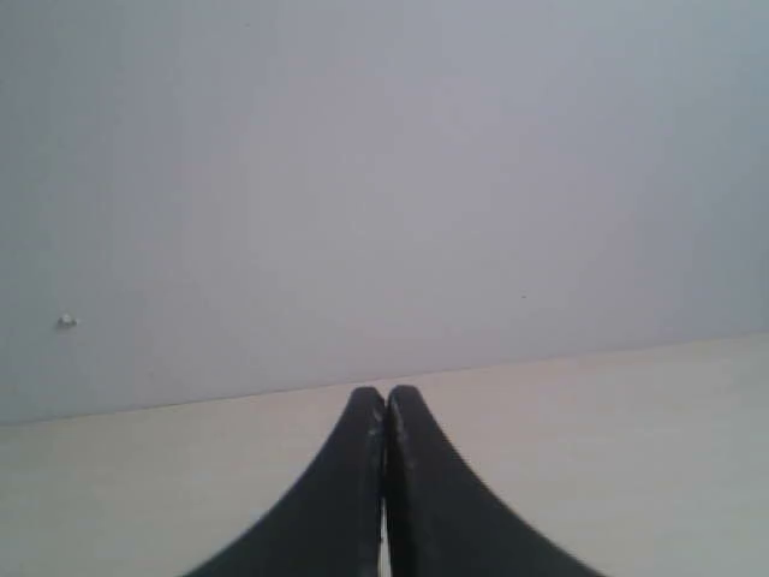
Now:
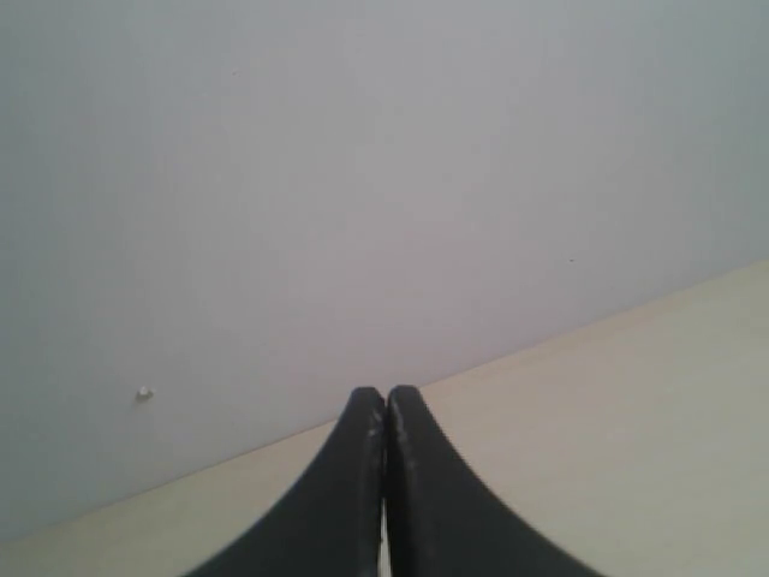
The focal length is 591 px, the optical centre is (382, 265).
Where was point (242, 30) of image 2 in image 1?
out of view
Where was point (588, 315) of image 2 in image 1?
[523, 351]
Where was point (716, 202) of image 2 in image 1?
[666, 276]
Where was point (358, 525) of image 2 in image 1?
on the gripper
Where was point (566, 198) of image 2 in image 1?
[533, 236]
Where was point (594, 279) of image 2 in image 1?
[538, 318]
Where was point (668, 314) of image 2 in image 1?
[597, 368]
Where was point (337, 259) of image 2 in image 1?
[299, 235]
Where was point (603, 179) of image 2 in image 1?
[571, 227]
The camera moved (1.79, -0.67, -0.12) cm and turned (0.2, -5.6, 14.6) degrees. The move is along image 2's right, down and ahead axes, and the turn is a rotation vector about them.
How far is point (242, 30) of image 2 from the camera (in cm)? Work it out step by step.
In image 1: out of view, so can't triangulate
Estimated depth ~ 60.0 cm
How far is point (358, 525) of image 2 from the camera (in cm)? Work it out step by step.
In image 1: it moves with the camera, so can't triangulate
Estimated depth ~ 7.1 cm
